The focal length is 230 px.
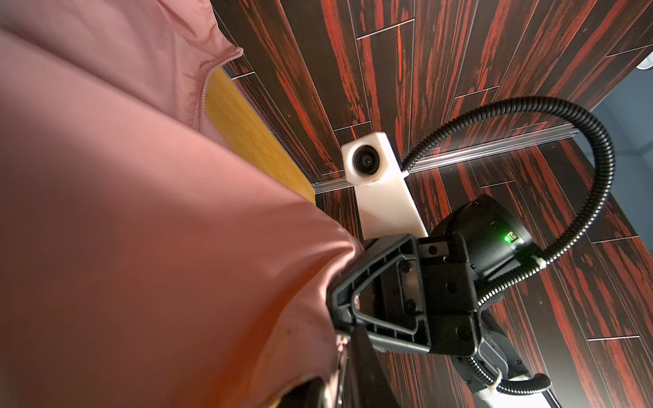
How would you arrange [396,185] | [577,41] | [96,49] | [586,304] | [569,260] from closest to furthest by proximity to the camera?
[396,185]
[96,49]
[577,41]
[586,304]
[569,260]

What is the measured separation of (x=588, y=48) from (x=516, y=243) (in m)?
0.640

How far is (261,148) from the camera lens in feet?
1.786

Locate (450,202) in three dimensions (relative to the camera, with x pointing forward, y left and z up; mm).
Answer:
(807, -400, 19)

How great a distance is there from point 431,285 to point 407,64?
50.6 cm

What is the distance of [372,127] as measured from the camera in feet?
2.223

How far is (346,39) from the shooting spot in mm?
447

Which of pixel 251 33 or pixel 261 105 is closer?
pixel 251 33

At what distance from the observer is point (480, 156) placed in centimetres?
83.7

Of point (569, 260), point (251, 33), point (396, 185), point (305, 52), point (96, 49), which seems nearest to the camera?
point (396, 185)

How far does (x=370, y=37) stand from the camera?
447mm

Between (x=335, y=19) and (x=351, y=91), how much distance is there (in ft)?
0.516

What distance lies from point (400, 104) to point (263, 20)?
365mm

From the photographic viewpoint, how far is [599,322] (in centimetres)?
60.4

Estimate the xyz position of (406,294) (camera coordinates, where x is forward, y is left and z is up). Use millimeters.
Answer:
(139, -42, -49)

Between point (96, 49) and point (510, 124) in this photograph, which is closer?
point (96, 49)

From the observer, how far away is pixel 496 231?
0.197 m

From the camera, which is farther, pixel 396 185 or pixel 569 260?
pixel 569 260

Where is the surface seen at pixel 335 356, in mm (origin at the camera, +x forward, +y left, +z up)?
(82, 1, -50)

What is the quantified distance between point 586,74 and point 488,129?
9.11 inches

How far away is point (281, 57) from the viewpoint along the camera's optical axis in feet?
1.542

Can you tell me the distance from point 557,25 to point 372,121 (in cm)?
40.8

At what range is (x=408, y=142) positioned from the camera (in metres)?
0.765
